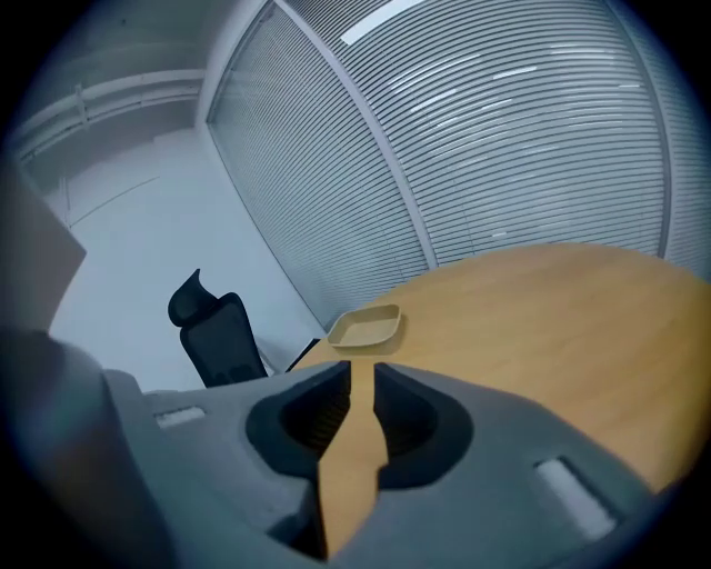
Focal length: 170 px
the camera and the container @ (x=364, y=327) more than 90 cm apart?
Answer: No
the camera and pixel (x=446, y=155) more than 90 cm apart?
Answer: No
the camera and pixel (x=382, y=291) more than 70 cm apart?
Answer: Yes
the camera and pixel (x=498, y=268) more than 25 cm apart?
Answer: Yes
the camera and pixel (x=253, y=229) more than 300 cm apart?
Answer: No
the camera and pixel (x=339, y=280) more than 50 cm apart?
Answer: Yes
